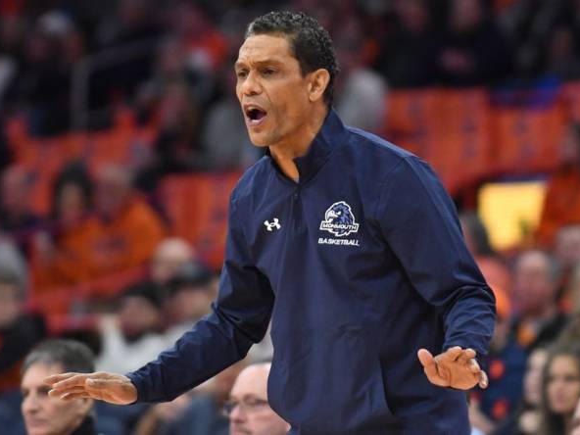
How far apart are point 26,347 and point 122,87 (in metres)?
10.3

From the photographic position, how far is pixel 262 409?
1242 centimetres

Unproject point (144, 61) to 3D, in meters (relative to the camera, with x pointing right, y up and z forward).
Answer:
(-1.38, 1.48, 29.36)

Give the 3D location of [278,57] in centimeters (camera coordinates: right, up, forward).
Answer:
(-3, 46, 879)

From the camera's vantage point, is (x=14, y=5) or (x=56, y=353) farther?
(x=14, y=5)

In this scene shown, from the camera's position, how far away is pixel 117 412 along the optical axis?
1733cm

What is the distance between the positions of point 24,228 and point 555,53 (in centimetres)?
456

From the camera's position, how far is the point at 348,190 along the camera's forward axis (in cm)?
880

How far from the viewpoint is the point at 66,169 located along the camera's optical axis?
24.5 metres

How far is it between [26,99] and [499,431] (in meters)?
15.2

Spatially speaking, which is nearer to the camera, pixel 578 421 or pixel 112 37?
pixel 578 421

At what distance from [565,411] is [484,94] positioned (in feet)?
35.1

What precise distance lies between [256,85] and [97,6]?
2506 centimetres

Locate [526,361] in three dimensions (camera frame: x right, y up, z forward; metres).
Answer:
(1.23, -0.75, 16.08)

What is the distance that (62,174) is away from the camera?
24.5m

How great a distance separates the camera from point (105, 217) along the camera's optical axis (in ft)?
78.9

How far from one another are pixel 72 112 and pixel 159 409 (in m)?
12.8

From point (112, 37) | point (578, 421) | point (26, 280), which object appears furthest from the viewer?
point (112, 37)

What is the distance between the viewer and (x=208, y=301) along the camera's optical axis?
19454 millimetres

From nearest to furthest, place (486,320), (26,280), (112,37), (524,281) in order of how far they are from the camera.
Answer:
(486,320) < (524,281) < (26,280) < (112,37)

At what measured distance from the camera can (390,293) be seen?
28.4 ft

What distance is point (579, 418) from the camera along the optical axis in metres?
12.4

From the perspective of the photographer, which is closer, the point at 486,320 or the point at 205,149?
the point at 486,320
